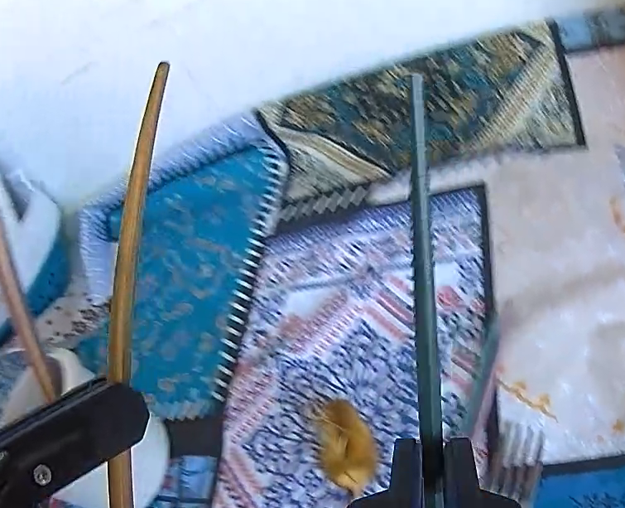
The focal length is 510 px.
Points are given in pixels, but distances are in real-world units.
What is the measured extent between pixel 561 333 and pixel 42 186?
1.857 ft

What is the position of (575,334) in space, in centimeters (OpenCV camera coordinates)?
(13.4, 3.9, 23.5)

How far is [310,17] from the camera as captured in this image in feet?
1.18

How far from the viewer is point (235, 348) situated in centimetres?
35.0

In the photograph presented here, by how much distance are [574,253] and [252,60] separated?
286 millimetres

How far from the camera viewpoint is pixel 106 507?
0.29 m

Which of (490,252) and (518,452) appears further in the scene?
(490,252)

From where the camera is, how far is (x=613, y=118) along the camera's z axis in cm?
31.1

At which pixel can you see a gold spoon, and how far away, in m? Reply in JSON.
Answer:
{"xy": [343, 432], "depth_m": 0.252}

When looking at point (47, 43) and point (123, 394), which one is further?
point (47, 43)

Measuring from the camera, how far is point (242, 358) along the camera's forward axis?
34.1 cm

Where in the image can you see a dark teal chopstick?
(422,247)

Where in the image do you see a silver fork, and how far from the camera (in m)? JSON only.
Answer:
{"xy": [515, 457], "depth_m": 0.213}

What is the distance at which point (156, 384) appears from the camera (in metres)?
0.37

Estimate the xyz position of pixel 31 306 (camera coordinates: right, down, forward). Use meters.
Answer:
(-0.303, 0.043, 0.487)

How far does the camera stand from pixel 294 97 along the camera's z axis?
1.326 feet

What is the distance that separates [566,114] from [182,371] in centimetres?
33.8

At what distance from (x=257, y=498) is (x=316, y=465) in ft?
0.14

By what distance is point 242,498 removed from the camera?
274mm

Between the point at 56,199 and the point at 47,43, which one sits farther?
the point at 56,199
